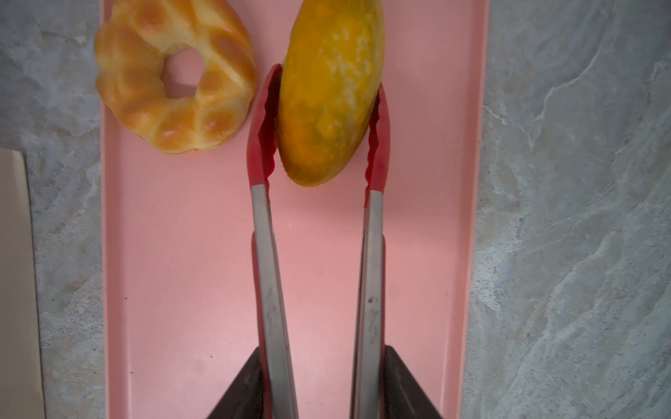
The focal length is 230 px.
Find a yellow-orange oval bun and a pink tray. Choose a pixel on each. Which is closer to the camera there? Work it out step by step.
Yellow-orange oval bun: at (332, 73), depth ~ 10.3 cm
Pink tray: at (180, 309), depth ~ 18.5 cm
Compare the depths: 10.3 < 18.5
Answer: yellow-orange oval bun
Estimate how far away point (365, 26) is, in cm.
10.4
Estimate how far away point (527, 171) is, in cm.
18.1
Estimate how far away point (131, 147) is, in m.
0.178
